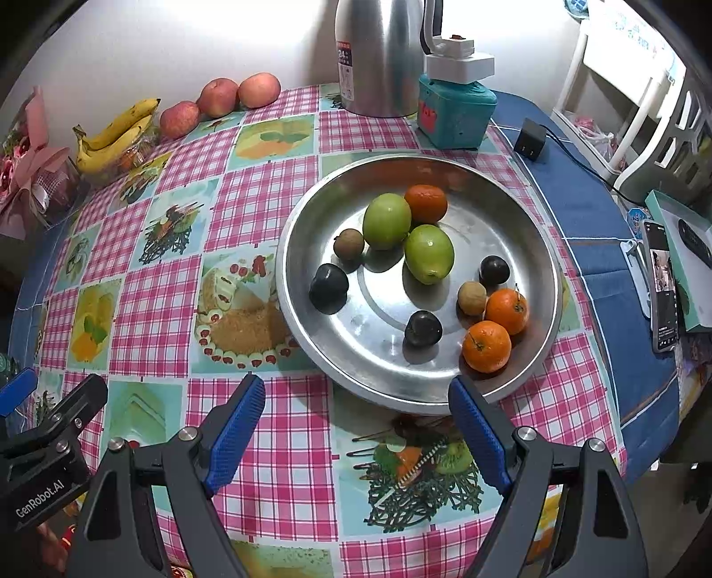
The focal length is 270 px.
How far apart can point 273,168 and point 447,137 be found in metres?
0.213

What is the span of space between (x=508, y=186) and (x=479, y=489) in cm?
31.3

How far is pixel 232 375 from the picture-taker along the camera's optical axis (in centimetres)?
20.1

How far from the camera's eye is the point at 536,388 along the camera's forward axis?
0.178 meters

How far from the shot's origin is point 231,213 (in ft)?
0.869

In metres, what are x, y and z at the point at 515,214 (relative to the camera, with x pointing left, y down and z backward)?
(-0.154, -0.088, -0.219)

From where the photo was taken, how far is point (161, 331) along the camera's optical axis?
0.712 ft

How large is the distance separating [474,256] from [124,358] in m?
0.365

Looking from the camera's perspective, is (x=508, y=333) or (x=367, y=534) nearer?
(x=367, y=534)

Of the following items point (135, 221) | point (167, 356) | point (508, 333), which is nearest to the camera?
point (508, 333)

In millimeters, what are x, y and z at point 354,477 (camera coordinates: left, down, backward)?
(0, 115, -157)

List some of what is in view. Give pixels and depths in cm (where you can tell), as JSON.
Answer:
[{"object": "phone", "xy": [660, 284]}, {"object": "steel tray", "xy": [524, 214], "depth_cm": 21.1}, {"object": "teal box", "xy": [454, 108], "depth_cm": 22.9}, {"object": "black charger", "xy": [529, 140], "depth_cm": 26.6}]

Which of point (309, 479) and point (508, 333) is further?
point (508, 333)

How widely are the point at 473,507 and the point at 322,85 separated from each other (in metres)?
0.618

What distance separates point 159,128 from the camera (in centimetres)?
34.6

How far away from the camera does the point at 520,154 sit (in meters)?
0.292

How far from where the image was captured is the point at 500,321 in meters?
0.184

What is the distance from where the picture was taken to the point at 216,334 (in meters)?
0.214
